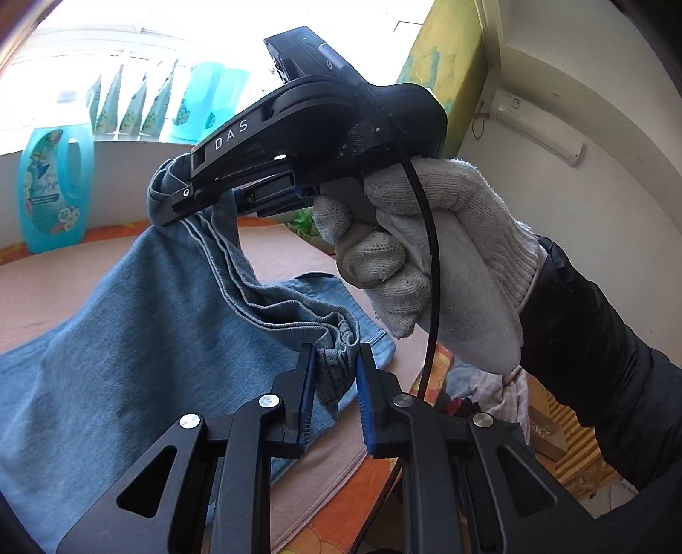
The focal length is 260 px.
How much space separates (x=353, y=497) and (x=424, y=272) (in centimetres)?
22.6

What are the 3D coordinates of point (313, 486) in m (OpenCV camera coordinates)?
(-0.022, 0.191, 0.193)

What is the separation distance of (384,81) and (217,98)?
0.676m

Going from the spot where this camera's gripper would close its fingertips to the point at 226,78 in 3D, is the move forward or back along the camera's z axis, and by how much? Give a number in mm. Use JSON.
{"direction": "forward", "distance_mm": 369}

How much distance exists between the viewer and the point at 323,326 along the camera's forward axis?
127 millimetres

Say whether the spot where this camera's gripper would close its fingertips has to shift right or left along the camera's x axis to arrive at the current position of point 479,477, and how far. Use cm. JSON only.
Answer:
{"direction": "right", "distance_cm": 3.6}

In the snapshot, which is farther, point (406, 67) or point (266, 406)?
point (406, 67)

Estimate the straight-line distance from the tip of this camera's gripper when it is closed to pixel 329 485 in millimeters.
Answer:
174

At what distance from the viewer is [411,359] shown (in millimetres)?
399

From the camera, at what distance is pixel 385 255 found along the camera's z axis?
12.7 cm

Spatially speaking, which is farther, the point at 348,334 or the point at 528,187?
the point at 528,187

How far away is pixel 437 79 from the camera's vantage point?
1.038 m

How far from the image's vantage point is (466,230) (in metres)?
0.116

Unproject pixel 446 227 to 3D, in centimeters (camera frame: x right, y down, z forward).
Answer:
(5.1, -2.7, 11.3)

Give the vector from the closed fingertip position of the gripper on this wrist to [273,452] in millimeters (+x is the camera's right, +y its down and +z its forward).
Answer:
(-18, 14, -67)

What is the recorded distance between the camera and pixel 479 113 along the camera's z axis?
5.541 ft

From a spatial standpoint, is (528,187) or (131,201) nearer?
(131,201)

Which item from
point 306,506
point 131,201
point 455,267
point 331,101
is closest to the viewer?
point 331,101

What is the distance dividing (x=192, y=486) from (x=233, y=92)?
809 millimetres

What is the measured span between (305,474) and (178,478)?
21.2 centimetres

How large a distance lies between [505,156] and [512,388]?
6.353 feet

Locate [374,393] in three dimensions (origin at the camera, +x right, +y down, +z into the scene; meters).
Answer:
(0.012, 0.036, 0.080)

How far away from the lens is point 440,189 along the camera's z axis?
0.105 meters

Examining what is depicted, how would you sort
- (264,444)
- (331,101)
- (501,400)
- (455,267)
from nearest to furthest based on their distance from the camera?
(264,444), (331,101), (455,267), (501,400)

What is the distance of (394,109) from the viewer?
9.3cm

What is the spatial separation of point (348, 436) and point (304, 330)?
0.198 metres

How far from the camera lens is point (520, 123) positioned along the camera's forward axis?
4.904 ft
